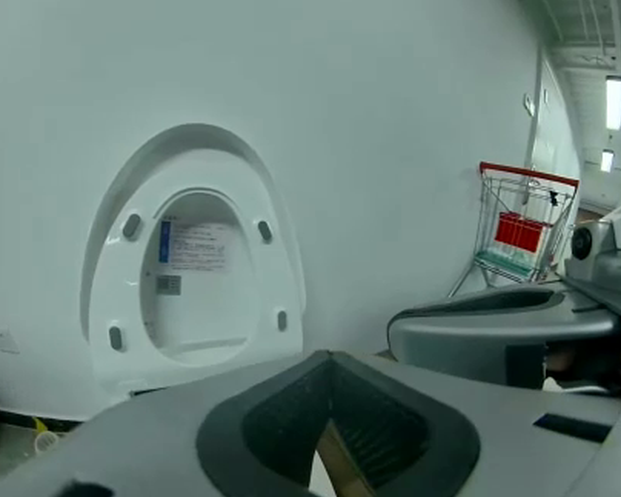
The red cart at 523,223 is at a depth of 0.875 meters.
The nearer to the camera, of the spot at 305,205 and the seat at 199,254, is the seat at 199,254.
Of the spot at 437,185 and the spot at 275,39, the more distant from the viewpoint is the spot at 437,185.
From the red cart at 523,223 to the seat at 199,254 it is 1.337 meters.
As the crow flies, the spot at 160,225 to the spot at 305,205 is 0.348 meters.
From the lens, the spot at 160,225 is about 0.407 meters away.
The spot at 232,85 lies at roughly 0.437 meters from the camera.
